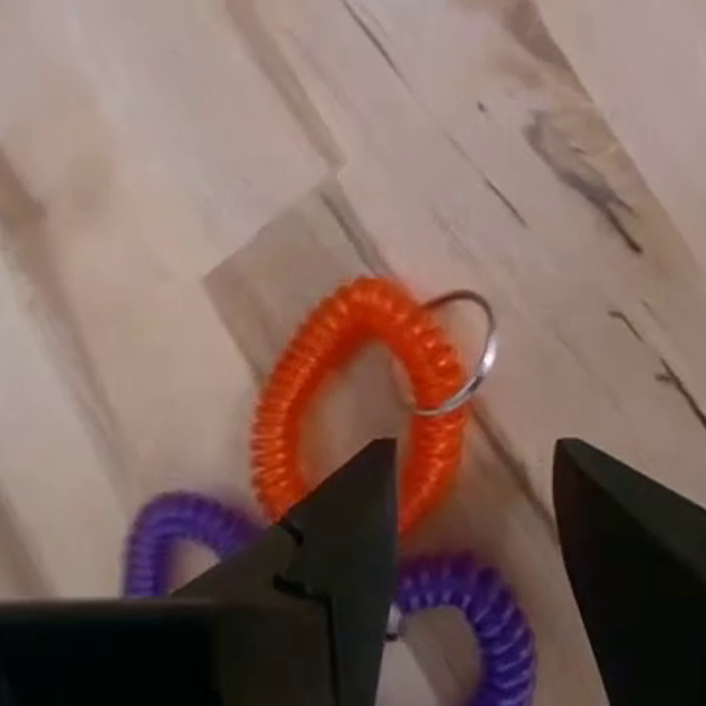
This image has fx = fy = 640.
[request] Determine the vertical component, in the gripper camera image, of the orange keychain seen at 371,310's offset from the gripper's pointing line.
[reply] 21 mm up
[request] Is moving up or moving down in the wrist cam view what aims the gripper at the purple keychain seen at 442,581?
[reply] down
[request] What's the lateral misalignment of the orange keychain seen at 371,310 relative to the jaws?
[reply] 21 mm to the left
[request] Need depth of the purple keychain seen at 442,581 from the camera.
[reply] ~124 mm
